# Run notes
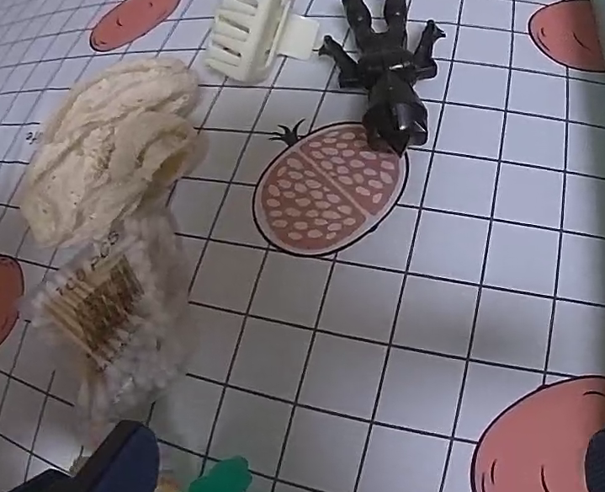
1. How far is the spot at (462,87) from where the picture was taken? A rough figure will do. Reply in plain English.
Around 23 cm.
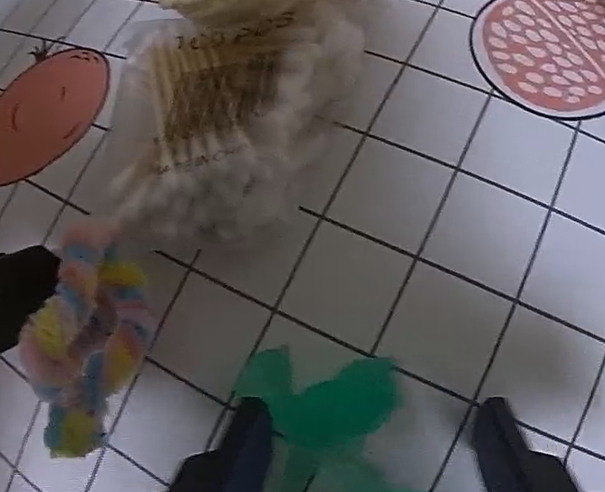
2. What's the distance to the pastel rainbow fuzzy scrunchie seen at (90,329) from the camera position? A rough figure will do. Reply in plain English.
11 cm, roughly.
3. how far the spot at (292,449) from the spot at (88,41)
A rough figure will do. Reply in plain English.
18 cm or so.
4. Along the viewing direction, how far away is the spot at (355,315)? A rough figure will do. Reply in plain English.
14 cm or so.
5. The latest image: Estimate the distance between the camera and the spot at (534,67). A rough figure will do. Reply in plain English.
About 15 cm.
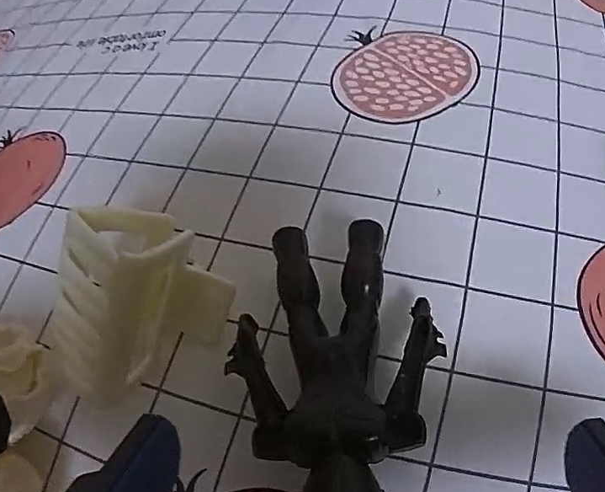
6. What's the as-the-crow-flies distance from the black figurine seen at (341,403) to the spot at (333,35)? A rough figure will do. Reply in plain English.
That's roughly 19 cm.
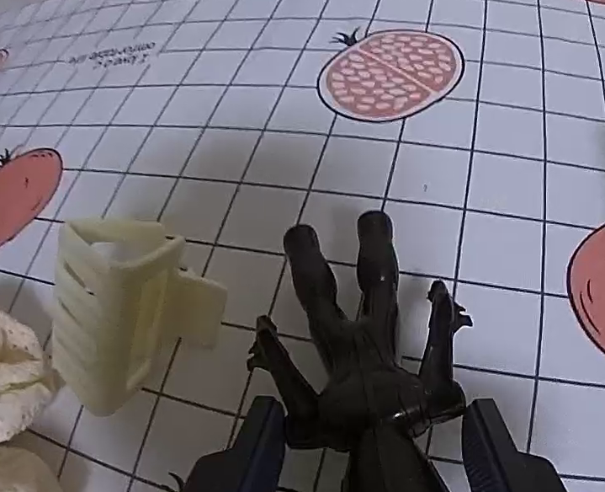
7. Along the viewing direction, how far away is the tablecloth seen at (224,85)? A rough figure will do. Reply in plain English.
That's 24 cm.
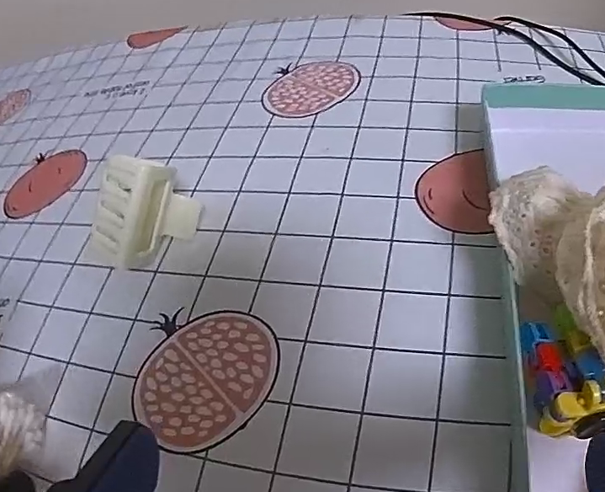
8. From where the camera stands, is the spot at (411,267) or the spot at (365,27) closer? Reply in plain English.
The spot at (411,267) is nearer the lens.
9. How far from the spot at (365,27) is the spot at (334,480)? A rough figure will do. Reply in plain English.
Approximately 34 cm.
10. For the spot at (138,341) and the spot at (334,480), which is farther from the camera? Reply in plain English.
I think the spot at (138,341).
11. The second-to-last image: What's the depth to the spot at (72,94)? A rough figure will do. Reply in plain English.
The spot at (72,94) sits about 27 cm away.
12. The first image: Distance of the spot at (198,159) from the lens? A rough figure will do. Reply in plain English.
Roughly 25 cm from the viewpoint.
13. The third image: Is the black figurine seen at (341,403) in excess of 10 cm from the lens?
yes
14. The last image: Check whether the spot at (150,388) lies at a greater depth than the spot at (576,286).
yes
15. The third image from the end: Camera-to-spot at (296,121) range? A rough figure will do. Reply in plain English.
It's about 21 cm away.
